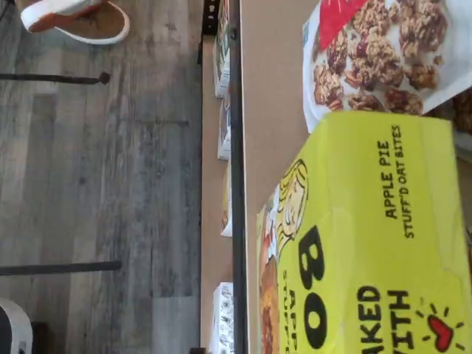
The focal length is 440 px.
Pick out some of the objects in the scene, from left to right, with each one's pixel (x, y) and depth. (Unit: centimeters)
1. brown shoe: [107, 24]; 112.5 cm
2. white patterned box: [222, 334]; 72.1 cm
3. white granola bag: [411, 57]; 22.9 cm

